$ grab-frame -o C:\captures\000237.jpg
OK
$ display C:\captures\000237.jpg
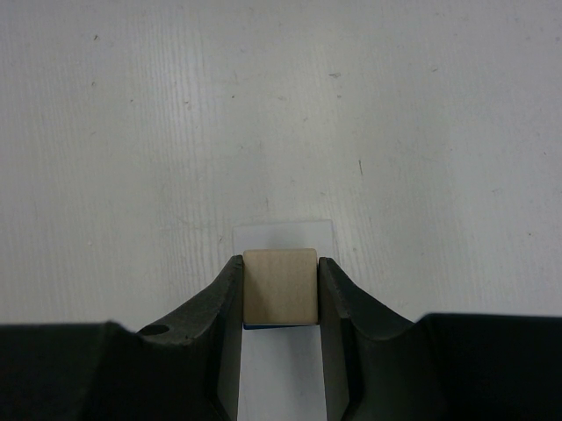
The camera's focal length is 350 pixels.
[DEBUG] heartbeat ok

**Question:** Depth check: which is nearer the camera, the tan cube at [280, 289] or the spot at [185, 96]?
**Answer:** tan cube at [280, 289]

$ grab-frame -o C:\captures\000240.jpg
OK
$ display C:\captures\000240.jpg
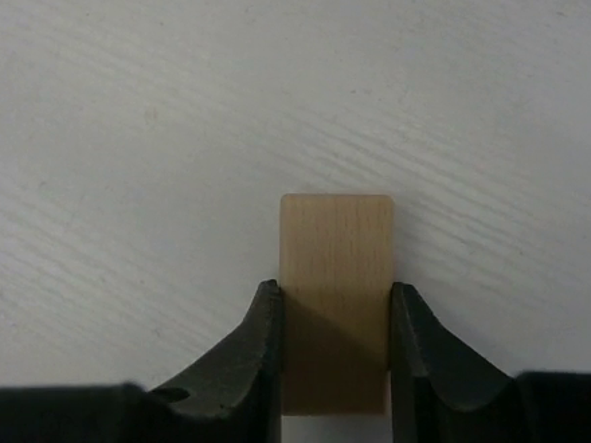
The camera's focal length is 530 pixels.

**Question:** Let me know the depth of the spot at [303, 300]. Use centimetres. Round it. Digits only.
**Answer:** 14

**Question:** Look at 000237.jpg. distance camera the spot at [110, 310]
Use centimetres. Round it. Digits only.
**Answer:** 21

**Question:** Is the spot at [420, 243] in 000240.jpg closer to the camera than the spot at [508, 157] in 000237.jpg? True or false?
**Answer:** True.

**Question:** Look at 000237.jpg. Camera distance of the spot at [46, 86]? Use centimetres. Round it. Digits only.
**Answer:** 22

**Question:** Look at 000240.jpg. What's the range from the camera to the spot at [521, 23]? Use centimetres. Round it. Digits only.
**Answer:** 15

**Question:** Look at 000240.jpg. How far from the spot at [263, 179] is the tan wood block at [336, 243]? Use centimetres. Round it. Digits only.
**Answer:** 3

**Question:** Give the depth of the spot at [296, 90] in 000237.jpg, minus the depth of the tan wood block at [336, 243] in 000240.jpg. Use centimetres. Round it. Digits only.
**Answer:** 8

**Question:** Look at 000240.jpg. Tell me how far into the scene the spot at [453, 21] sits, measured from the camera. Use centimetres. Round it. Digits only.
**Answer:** 15

